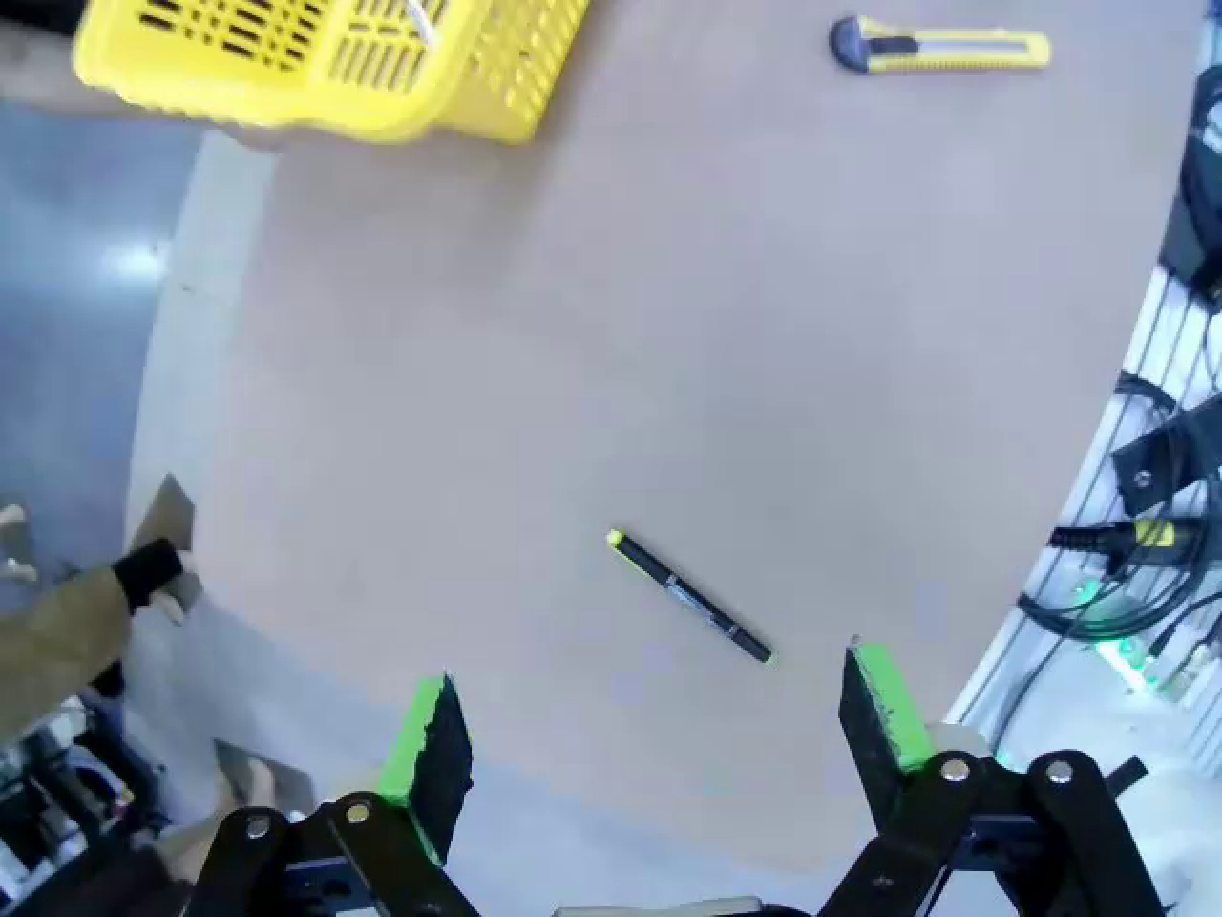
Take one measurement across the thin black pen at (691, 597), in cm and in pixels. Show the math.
Physical size ≈ 13.4 cm
Opposite edges: (610, 533), (770, 660)
Size in pixels = sqrt((770 - 610)^2 + (660 - 533)^2) = 204 px
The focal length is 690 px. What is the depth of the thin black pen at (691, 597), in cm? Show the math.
Distance = focal length * physical size / size in pixels = 690 * 13.4 / 204 = 45.3 cm
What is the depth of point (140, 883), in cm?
109.2
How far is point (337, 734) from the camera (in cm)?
163.0
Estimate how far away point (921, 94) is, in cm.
34.7
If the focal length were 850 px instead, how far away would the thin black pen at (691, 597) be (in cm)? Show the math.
Distance = focal length * physical size / size in pixels = 850 * 13.4 / 204 = 55.8 cm
